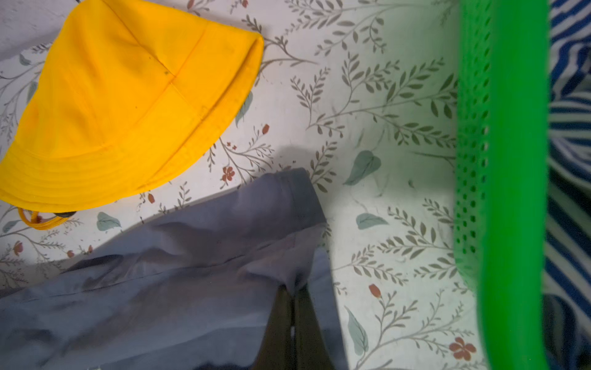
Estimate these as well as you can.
[request] Which is farther away in this picture, pixel (351,320) or pixel (223,118)?
a) pixel (351,320) b) pixel (223,118)
[reply] b
[request] In this picture, how far from the camera is pixel (388,59)?
a) 16.7 cm b) 32.5 cm
[reply] a
[request] i need the depth for pixel (393,201)
a) 33.5 cm b) 15.8 cm c) 70.8 cm d) 7.5 cm
[reply] b
[request] From this vantage point, how far off is pixel (412,184)?
a) 29.8 cm b) 15.7 cm c) 4.3 cm d) 8.2 cm
[reply] b
